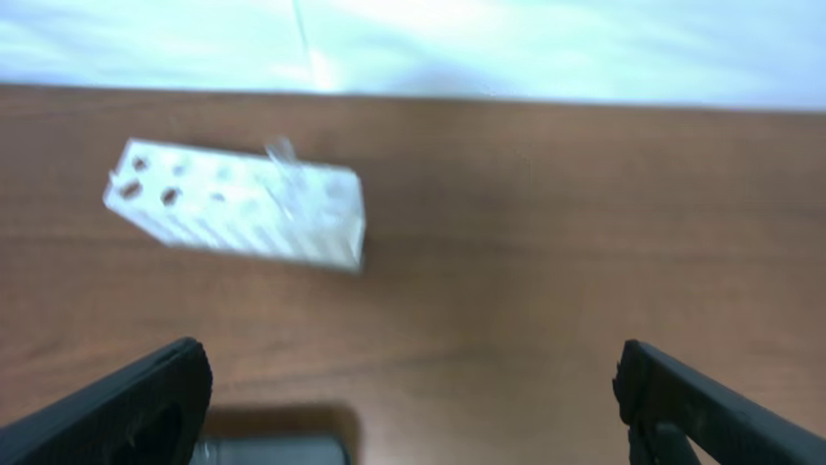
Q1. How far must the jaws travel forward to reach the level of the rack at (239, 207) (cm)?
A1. 19.4 cm

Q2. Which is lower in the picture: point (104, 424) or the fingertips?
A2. Point (104, 424)

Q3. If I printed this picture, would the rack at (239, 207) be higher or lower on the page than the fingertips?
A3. Higher

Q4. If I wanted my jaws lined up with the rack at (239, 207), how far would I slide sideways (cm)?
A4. Left 14.1 cm

